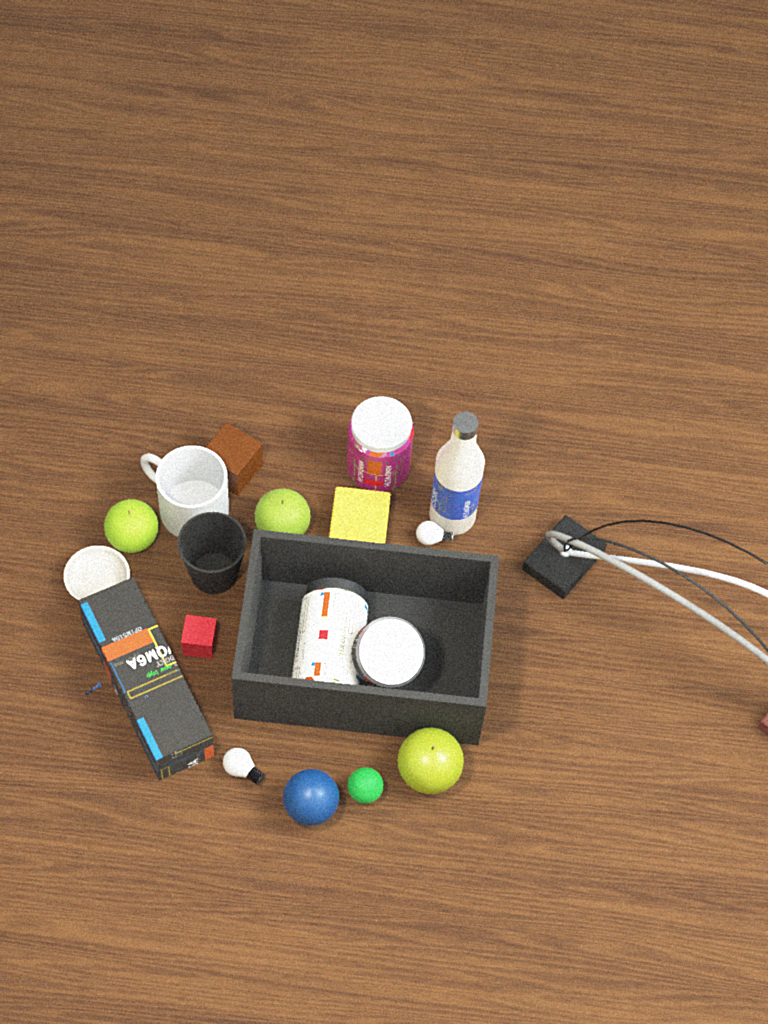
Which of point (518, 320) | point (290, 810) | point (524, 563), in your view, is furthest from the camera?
point (518, 320)

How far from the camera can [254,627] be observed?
8.529ft

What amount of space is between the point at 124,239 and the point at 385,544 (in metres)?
0.651

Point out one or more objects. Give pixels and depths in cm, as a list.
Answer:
- mug (188,484): 270.0 cm
- bowl (94,570): 263.5 cm

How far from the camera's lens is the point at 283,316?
283.5 centimetres

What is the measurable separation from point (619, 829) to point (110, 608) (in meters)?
0.670

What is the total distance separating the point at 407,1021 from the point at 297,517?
2.091 feet

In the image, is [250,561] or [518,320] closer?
[250,561]

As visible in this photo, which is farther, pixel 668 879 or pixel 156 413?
pixel 156 413

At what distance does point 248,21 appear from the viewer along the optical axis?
10.111ft

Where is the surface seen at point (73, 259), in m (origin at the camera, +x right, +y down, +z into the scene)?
(-0.426, -0.347, 2.866)

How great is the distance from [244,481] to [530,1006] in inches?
29.86

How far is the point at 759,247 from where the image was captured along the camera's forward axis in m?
2.922

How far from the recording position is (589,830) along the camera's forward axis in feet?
8.203

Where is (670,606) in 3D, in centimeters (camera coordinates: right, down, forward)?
(36.3, 12.0, 264.8)

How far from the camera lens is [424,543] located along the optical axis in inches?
104.74

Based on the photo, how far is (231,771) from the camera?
2.493 meters

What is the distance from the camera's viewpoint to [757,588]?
7.973 feet
